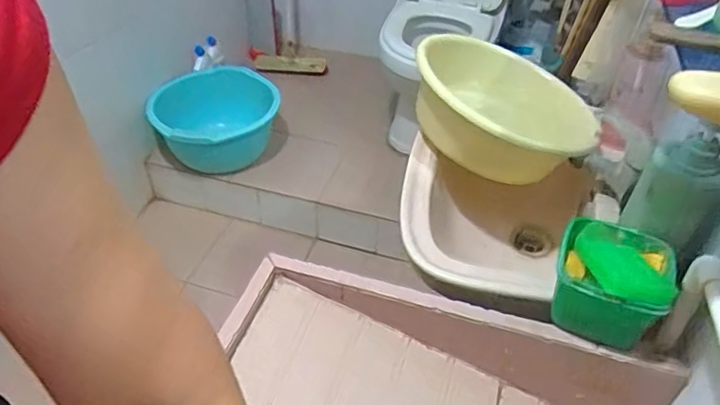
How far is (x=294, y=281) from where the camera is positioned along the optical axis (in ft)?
2.207

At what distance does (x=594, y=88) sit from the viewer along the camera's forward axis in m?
1.390

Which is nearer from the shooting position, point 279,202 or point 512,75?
point 512,75

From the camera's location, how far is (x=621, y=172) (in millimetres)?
802

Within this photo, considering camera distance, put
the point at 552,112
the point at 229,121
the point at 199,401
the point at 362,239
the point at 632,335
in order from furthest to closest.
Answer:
the point at 229,121 → the point at 362,239 → the point at 552,112 → the point at 632,335 → the point at 199,401

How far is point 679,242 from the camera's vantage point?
662 millimetres

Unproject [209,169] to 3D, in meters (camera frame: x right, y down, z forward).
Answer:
(-0.488, -0.108, 1.770)

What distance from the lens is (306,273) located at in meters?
0.670

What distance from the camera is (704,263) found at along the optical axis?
0.543 m

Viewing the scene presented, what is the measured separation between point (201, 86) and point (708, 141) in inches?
64.17

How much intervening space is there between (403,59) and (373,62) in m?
0.592

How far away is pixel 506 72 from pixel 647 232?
1.434 ft

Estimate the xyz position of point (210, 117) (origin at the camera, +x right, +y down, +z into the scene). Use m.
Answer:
(-0.500, -0.285, 1.824)

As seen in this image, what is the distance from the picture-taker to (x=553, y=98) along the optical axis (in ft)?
3.116

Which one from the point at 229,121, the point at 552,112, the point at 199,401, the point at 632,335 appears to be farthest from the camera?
the point at 229,121

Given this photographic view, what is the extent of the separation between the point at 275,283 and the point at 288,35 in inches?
73.53

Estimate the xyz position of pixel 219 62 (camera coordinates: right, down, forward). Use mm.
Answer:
(-499, -497, 1948)

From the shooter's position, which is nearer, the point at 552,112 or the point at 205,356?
the point at 205,356

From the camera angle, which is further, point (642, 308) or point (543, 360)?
point (543, 360)

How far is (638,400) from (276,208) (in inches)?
50.75

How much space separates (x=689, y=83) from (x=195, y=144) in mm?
1570

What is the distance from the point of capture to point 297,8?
2.264 metres

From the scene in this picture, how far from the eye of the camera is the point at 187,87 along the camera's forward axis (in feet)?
6.124
